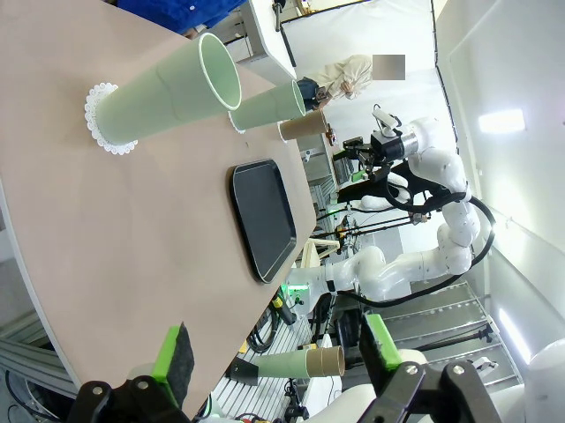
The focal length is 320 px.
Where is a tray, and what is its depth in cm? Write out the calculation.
Position in the image: (263, 216)
Edge pixels: (249, 164), (278, 270)
Apparent size = sqrt((278 - 249)**2 + (270 - 164)**2) = 110 px
Actual size ~ 27.9 cm
Distance from the camera = focal length * actual size / apparent size = 320 * 27.9 / 110 = 81.2 cm
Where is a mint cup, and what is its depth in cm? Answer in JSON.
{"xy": [169, 92], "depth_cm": 27.6}
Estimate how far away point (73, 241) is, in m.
0.266
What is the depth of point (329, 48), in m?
3.491
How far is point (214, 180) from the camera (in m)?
0.602
